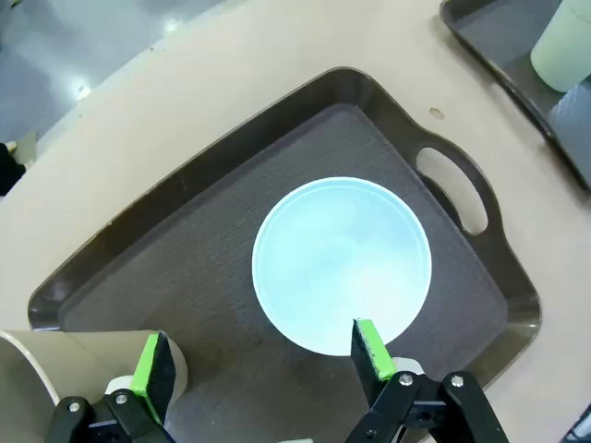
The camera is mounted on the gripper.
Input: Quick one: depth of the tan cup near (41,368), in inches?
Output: 3.8 inches.
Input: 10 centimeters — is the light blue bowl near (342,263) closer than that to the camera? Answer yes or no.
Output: No.
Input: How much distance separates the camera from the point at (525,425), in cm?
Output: 22.1 centimeters.
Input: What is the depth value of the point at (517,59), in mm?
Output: 289 millimeters.
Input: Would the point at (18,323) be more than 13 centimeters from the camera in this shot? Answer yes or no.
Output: Yes.
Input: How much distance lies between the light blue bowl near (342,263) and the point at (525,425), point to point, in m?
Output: 0.253 meters.
